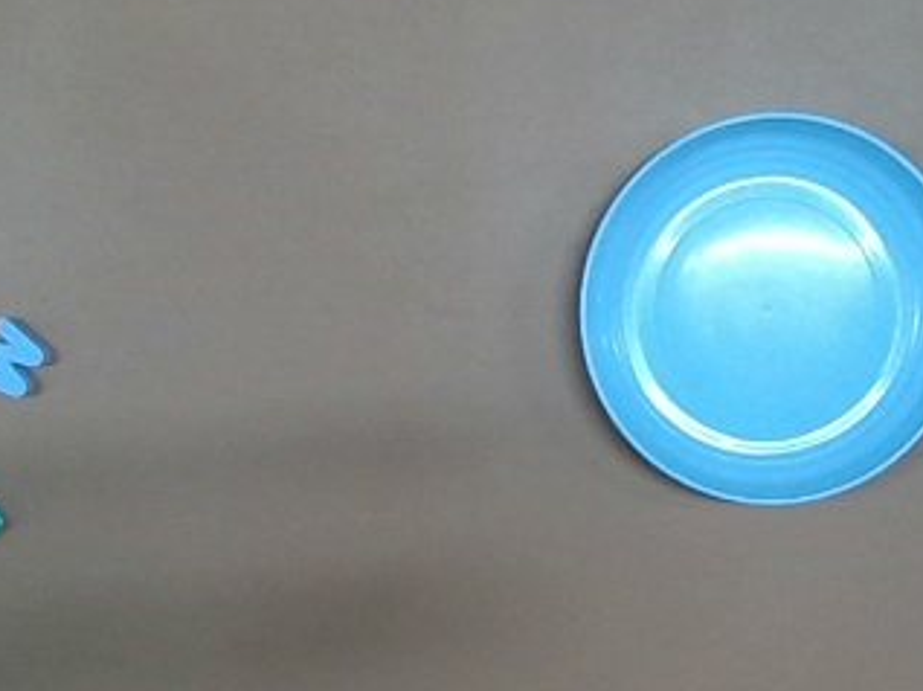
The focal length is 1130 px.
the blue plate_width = 0.198 m
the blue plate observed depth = 0.585 m
